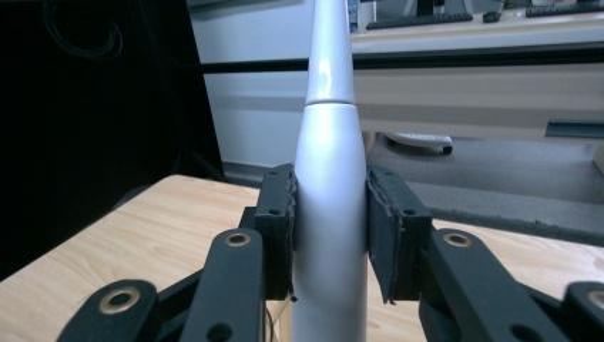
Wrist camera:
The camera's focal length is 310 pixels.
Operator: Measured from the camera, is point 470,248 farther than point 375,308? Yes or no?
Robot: no
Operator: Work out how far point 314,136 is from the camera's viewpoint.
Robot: 10.0 cm
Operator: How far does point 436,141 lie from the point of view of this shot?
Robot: 167.6 cm
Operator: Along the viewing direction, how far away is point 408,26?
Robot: 132.3 cm
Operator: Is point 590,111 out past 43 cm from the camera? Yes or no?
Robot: yes
